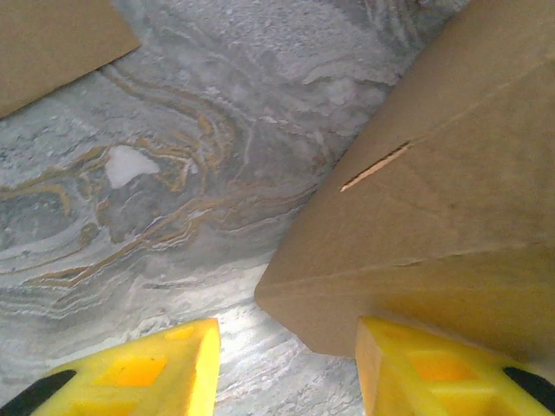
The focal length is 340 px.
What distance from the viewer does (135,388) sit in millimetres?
58

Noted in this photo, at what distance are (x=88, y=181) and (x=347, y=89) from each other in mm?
156

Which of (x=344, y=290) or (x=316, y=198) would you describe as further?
(x=316, y=198)

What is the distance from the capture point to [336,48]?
215 mm

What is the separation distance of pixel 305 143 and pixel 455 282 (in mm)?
143

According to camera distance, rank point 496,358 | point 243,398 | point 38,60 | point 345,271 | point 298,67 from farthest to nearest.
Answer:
1. point 298,67
2. point 243,398
3. point 38,60
4. point 345,271
5. point 496,358

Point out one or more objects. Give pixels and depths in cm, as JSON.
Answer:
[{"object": "panel", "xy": [434, 217], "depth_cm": 7.4}]

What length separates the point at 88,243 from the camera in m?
0.140

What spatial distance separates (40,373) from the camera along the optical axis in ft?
0.419

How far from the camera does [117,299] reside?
5.61 inches

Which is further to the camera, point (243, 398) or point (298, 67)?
point (298, 67)

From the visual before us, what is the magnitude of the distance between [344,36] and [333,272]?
0.180m

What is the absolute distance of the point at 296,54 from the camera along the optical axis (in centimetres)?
20.1

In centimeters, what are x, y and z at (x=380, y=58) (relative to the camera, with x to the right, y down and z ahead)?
(6.7, -10.3, 23.2)

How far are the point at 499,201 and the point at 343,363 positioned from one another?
0.154m

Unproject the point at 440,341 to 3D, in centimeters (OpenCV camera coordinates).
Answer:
(3.5, 2.9, 7.3)

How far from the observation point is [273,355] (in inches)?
6.68

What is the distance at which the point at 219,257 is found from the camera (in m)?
0.164
